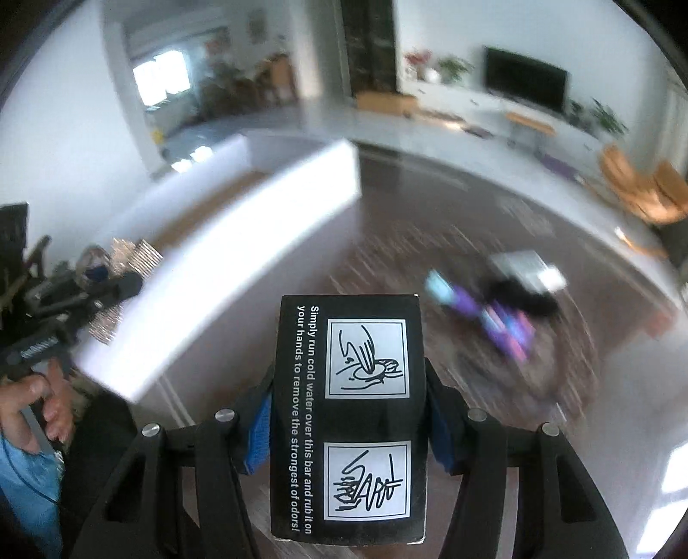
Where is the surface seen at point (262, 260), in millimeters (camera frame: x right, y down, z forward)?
(-120, -46, 362)

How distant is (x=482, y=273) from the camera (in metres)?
0.313

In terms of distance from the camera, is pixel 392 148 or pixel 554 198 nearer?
pixel 392 148

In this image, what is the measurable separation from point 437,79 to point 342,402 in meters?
3.275

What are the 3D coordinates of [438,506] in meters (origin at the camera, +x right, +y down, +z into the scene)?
(0.079, 0.184, 0.164)

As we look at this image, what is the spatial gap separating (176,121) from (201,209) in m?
5.006

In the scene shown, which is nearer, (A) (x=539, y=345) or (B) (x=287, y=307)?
(B) (x=287, y=307)

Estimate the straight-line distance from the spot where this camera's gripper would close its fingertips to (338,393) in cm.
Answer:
4.1

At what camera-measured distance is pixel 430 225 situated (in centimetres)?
37.8

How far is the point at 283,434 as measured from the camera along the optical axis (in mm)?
82

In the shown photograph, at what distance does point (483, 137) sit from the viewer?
1.939 metres

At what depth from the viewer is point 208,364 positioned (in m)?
0.268

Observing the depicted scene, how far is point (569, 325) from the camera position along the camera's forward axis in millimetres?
250

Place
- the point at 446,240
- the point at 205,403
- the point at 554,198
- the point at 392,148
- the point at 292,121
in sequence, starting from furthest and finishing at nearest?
the point at 292,121 > the point at 554,198 > the point at 392,148 > the point at 446,240 > the point at 205,403

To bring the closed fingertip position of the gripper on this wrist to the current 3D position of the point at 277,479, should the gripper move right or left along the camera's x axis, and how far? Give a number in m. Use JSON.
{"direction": "left", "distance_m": 0.026}

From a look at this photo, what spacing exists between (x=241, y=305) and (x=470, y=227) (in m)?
0.349

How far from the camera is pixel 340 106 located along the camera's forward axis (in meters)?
2.860

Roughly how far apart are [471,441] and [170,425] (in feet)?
0.991

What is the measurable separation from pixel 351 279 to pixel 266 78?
453.9cm

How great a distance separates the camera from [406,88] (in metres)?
2.320

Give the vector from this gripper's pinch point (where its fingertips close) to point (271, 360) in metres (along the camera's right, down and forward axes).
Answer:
(-0.082, 0.034, 0.138)

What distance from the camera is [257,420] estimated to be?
0.075 metres

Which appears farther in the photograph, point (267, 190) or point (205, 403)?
point (267, 190)

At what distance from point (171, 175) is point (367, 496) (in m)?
0.604

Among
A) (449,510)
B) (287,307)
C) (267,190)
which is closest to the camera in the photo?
(287,307)

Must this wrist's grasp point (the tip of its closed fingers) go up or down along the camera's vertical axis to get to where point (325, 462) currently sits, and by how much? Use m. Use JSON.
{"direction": "down", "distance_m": 0.021}

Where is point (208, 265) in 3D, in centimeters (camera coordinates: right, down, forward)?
(-16.7, -3.3, 28.7)
